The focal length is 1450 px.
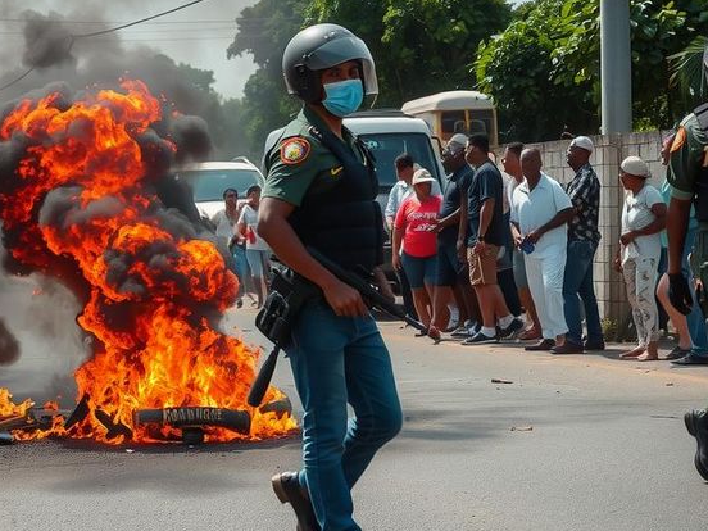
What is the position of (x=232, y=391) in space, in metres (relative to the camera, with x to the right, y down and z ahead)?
(-0.68, 0.70, 8.04)

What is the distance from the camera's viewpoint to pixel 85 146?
8433mm

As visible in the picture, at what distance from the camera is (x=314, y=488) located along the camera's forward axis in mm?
4853

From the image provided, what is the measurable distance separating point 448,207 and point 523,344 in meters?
1.56

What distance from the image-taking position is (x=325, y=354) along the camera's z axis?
4.86m

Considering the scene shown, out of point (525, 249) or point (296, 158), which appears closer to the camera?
point (296, 158)

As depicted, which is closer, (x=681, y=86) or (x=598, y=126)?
(x=681, y=86)

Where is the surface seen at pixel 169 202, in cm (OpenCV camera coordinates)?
(-112, -39, 877)

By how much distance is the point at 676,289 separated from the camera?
6.20 meters

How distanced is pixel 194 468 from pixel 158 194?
2.23 meters

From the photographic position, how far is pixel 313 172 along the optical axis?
15.8ft

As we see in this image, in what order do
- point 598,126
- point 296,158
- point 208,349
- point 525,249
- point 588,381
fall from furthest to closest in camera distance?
point 598,126 > point 525,249 > point 588,381 > point 208,349 > point 296,158

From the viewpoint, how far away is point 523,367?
1149cm

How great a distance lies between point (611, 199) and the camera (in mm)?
13920

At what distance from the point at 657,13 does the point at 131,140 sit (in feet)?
37.7

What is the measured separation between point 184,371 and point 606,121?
749 centimetres

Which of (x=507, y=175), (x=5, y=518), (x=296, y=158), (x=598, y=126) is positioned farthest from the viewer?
(x=598, y=126)

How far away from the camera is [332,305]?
187 inches

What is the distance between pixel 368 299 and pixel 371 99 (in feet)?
2.50

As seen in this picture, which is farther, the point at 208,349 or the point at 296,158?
the point at 208,349

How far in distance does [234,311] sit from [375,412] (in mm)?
15675

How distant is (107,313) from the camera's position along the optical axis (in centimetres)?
808

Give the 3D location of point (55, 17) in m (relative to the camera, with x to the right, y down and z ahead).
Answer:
(-2.33, -1.94, 11.21)
